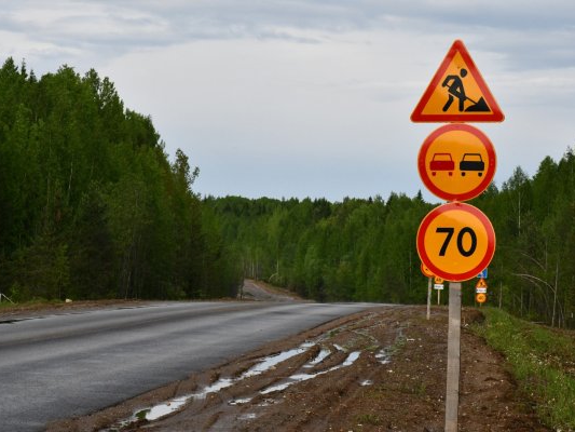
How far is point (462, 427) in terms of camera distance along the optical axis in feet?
55.2

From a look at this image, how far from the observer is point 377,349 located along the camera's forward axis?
110ft

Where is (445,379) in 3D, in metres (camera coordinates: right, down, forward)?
(2.30, 2.38, 24.13)

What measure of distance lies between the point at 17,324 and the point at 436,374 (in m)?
15.1

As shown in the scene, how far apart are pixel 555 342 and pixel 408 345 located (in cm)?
1880

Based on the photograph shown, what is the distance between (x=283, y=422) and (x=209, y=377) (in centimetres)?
672

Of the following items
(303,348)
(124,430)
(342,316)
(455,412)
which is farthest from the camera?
(342,316)

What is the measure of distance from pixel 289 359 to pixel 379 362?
155 centimetres

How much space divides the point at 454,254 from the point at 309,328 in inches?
1245

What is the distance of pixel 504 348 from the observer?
35.8 meters

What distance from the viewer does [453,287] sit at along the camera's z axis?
1240cm

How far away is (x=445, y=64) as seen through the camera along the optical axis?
12.7m

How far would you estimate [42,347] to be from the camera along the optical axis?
28.7 meters

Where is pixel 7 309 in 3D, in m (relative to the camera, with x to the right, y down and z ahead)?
(-8.45, 2.81, 49.86)

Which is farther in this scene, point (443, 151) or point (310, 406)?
point (310, 406)

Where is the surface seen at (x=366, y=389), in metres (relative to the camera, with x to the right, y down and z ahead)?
(1.03, 2.27, 21.66)

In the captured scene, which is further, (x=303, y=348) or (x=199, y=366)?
(x=303, y=348)

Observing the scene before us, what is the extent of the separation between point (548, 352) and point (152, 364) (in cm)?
2035

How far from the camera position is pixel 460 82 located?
12.6 m

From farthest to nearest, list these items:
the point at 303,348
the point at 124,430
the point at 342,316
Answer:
the point at 342,316 → the point at 303,348 → the point at 124,430

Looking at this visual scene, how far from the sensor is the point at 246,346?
32686 mm

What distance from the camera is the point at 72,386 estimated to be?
20.7 meters

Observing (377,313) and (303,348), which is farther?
(377,313)
